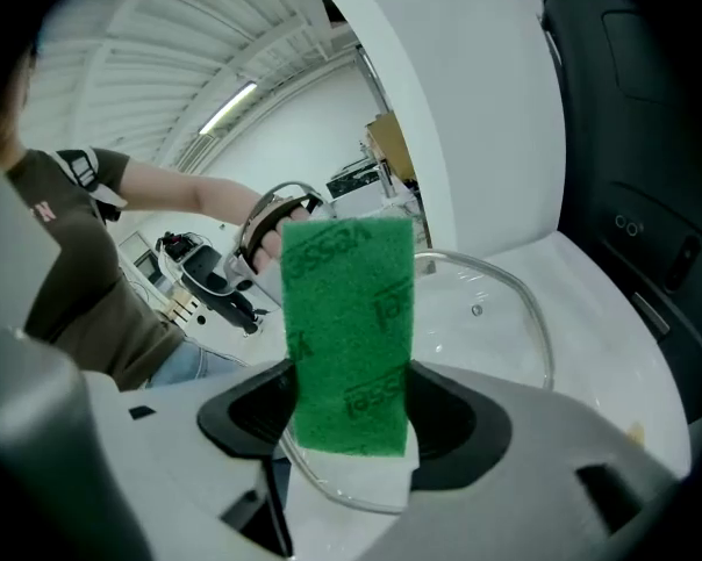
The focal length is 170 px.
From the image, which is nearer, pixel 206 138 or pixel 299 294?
pixel 299 294

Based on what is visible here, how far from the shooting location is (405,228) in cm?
7.6

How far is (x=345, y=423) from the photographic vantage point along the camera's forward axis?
0.082m

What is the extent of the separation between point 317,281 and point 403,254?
41 millimetres

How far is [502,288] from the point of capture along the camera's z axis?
216 millimetres

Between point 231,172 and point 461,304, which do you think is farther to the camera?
point 231,172

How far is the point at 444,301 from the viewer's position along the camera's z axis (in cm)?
25.6

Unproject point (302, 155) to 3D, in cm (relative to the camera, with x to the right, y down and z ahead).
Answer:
(-91.5, -239.6, 283.7)

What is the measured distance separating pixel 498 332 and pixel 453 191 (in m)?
0.214

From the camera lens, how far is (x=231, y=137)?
2426 mm

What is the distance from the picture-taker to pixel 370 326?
0.081 m

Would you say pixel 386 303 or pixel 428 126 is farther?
pixel 428 126

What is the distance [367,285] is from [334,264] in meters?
0.018

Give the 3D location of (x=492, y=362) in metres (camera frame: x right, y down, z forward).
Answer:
(0.191, 0.113, 0.189)

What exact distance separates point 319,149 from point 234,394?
372.5cm

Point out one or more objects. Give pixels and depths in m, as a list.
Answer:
- sponge [346,322]: 0.081 m

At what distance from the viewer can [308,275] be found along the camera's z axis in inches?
3.13

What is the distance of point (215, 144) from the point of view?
242.2 centimetres
